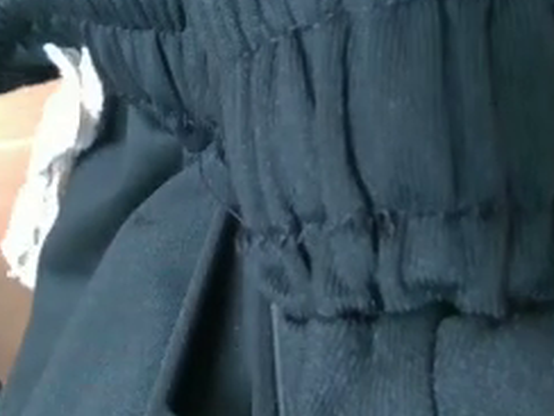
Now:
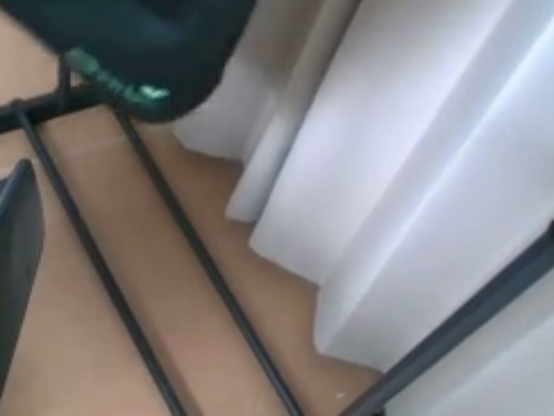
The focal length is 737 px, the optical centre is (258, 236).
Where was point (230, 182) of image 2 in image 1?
hidden
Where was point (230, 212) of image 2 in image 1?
hidden
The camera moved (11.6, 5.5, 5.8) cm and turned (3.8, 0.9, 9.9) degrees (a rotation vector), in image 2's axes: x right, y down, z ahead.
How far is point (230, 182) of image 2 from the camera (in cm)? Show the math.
Same point in image 1: hidden, so can't triangulate
Depth by eye ≈ 127.0 cm
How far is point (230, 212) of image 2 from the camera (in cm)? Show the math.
Same point in image 1: hidden, so can't triangulate
Depth by eye ≈ 120.3 cm
